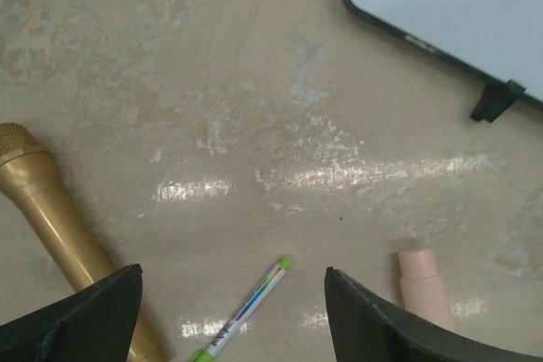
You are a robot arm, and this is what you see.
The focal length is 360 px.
Operator: Which way would a fan aimed from the gold microphone at the pink cylinder at pixel column 425, row 286 push the air, left or right as seen by the camera?
Robot: right
Operator: If a laser pointer held at the pink cylinder at pixel column 425, row 286 put its dot on the gold microphone, in which direction across the image was it shining, right or left?
Robot: left
